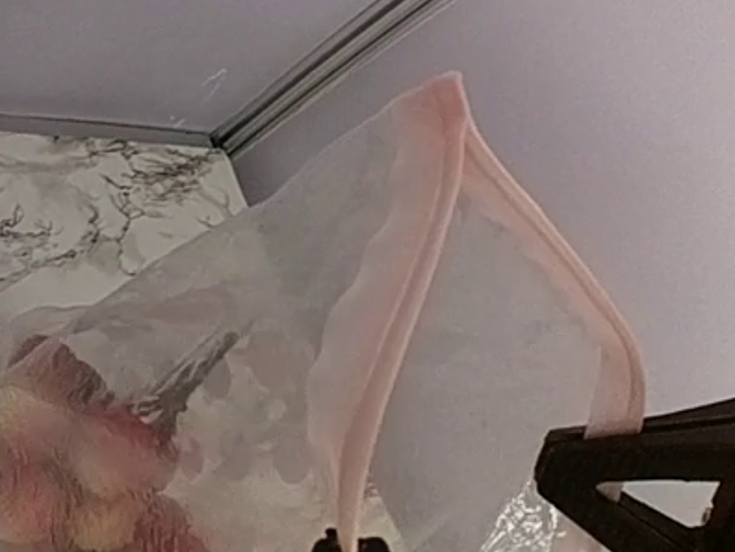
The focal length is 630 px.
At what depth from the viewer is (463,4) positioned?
599 mm

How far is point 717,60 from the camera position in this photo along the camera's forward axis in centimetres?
48.9

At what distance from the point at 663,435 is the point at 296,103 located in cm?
61.6

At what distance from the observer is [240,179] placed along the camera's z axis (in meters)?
0.75

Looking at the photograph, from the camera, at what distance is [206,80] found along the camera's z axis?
24.03 inches

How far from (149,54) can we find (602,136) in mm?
426

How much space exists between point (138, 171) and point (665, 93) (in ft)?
1.67

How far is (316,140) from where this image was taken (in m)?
0.69

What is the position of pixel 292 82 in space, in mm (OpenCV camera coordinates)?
(-84, -217, 679)

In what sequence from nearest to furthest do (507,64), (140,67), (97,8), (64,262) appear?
(97,8) < (64,262) < (140,67) < (507,64)

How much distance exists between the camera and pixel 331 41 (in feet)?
2.11

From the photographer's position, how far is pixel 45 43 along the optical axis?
432mm

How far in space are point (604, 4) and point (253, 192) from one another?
1.477 ft

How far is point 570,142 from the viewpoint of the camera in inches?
22.22

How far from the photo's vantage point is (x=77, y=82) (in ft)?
1.65

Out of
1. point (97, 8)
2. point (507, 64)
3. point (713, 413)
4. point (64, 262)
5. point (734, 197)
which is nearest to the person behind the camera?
point (713, 413)

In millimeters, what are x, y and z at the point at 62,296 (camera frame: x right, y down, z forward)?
(-238, 18, 450)

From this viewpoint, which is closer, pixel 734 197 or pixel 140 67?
pixel 734 197

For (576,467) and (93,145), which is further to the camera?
(93,145)

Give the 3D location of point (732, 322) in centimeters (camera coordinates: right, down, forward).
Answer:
(33.2, 4.6, 50.6)

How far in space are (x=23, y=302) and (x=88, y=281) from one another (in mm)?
67

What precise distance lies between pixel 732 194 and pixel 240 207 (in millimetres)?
510

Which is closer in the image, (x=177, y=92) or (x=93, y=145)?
(x=93, y=145)
